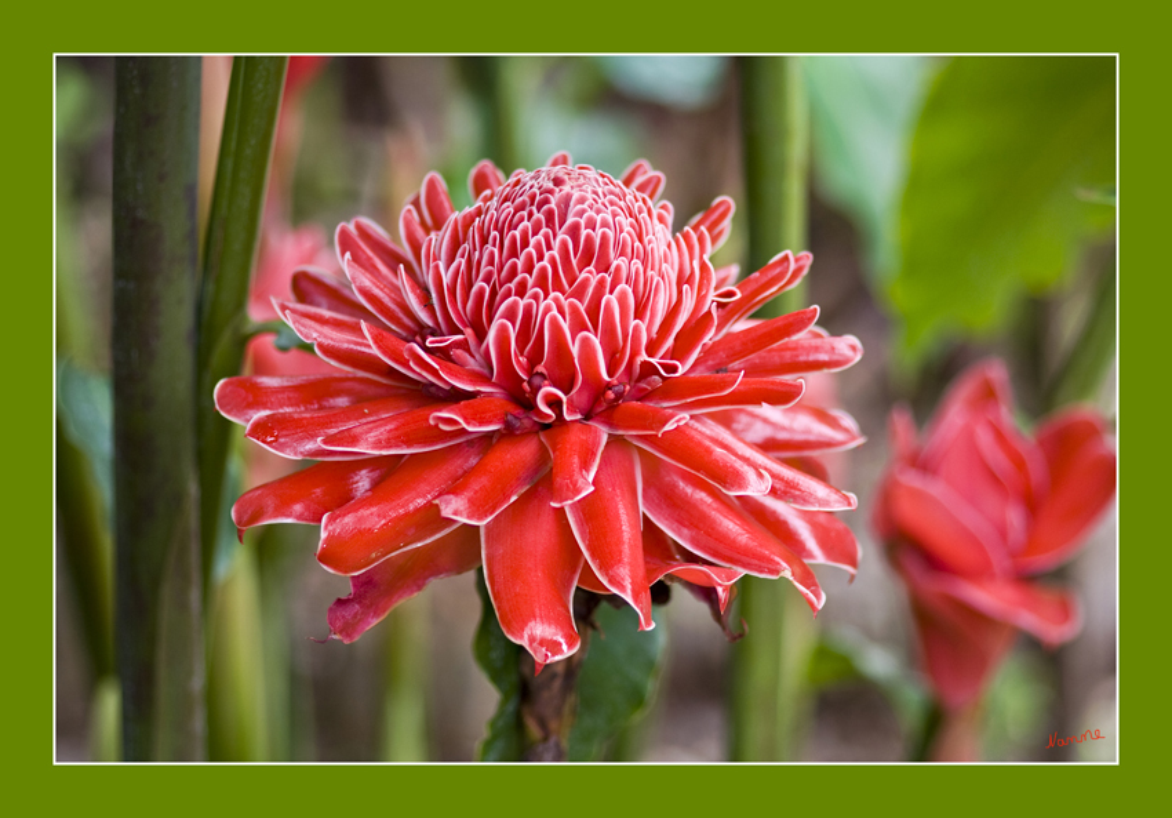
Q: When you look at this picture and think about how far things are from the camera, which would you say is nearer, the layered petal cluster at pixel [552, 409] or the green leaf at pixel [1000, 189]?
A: layered petal cluster
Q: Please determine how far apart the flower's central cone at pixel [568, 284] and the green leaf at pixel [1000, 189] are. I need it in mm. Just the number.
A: 277
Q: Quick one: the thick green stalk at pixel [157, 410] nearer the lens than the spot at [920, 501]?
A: Yes
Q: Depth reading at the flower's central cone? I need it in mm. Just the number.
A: 274
